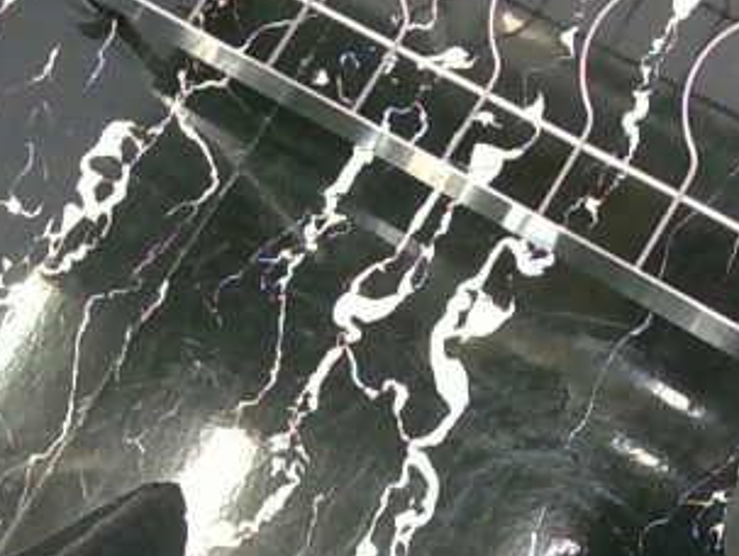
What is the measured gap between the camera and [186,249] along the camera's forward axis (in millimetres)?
400

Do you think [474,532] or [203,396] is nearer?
[474,532]

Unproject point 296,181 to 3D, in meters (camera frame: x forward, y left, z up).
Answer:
(0.398, 0.029, 0.038)

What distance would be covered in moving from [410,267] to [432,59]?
88mm

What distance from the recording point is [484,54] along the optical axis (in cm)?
39.6

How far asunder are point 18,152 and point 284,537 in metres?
0.205

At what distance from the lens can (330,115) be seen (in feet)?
1.294

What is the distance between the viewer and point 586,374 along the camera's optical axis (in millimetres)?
348

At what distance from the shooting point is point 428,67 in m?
0.399

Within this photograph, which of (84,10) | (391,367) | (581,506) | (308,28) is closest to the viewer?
(581,506)

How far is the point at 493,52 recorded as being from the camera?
395mm

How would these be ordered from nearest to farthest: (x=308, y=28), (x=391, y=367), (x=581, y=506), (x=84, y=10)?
(x=581, y=506) < (x=391, y=367) < (x=308, y=28) < (x=84, y=10)

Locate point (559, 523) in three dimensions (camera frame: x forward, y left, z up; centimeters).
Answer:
(33.5, -6.9, -8.9)

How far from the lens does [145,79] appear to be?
0.428m

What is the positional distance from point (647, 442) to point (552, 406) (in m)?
0.037

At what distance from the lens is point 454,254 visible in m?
0.374

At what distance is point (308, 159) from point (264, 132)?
0.023m

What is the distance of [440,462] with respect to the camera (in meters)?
0.351

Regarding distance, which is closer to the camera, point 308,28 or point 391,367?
point 391,367

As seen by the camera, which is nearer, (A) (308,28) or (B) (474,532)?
(B) (474,532)

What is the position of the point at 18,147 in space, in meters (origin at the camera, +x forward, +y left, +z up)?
(0.432, 0.149, 0.055)

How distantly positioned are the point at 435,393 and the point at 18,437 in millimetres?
170
